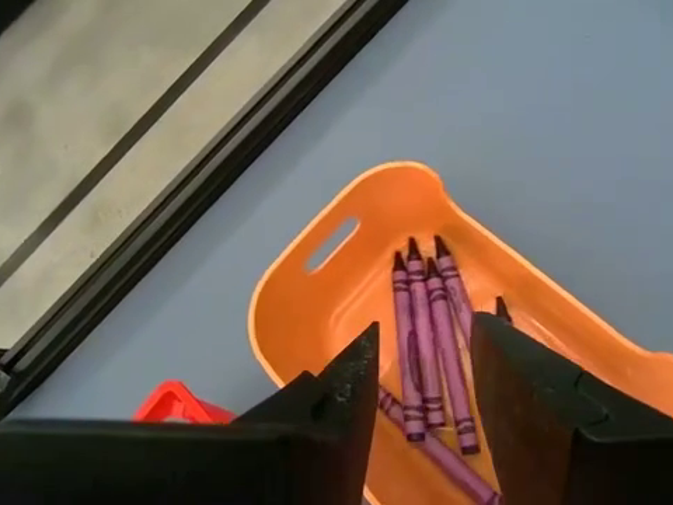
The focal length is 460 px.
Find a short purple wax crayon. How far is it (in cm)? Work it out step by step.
Location: (432, 392)
Endpoints: (410, 239), (436, 426)
Apparent span = √((436 - 410)² + (426 - 239)²) = 189 px
Actual span ≈ 9.1 cm
Distance = focal length × actual span / apparent span = 460 × 9.1 / 189 = 22.1 cm
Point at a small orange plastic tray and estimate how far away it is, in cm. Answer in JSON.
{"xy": [314, 307], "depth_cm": 22.0}
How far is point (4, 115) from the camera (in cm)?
178.3
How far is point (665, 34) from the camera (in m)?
0.240
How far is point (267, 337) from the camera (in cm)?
19.0
